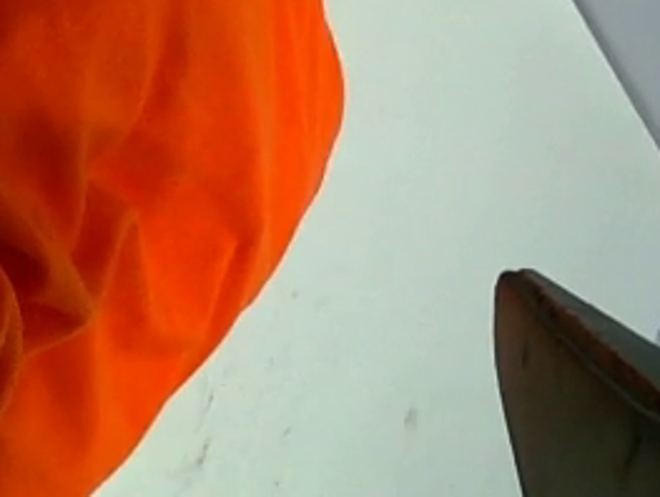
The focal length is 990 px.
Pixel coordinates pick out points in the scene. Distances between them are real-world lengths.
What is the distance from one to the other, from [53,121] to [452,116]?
361mm

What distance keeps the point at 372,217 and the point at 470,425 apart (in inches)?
9.37

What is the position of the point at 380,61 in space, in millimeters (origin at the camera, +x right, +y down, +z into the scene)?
(20, -77, 405)

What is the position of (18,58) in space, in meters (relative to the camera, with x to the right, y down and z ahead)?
(-0.044, -0.027, 0.135)

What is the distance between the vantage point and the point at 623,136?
0.75 meters

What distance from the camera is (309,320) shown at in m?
0.42

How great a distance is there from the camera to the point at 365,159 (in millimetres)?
418

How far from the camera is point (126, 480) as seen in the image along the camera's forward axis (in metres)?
0.34

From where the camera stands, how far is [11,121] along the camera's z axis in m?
0.13

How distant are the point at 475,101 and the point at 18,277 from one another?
0.39m

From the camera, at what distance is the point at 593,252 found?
0.76m

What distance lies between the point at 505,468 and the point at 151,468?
0.42 metres

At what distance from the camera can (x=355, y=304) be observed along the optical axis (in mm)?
446

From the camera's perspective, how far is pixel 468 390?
0.61 metres

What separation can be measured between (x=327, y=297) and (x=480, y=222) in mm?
154

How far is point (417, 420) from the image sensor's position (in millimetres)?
551

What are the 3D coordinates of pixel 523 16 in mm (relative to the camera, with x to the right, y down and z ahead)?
(102, -123, 520)

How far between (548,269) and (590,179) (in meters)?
0.08
